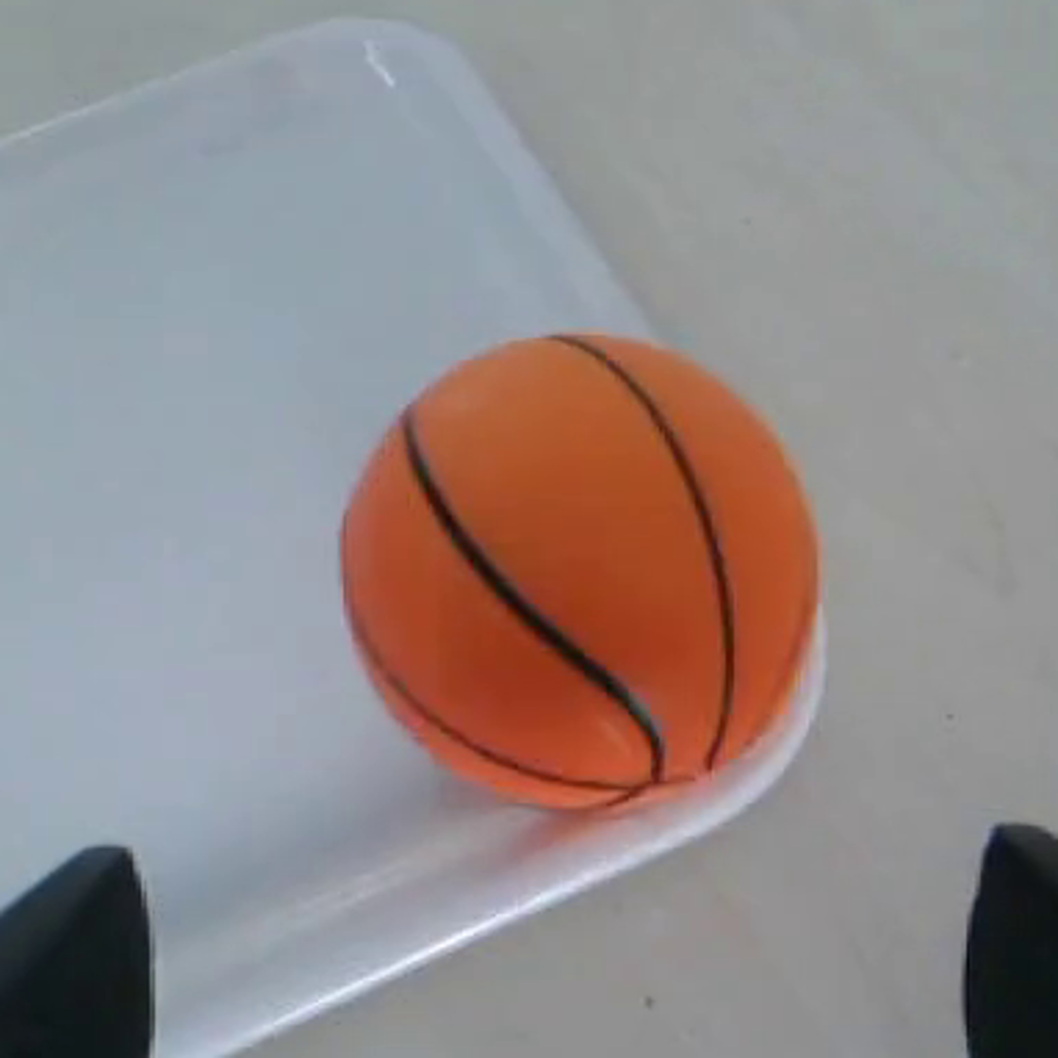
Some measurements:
The width across the orange ball works out to 5.5 cm.
From the lens, the white tray is about 24.2 cm away.
The distance between the camera and the orange ball comes out to 14.6 cm.
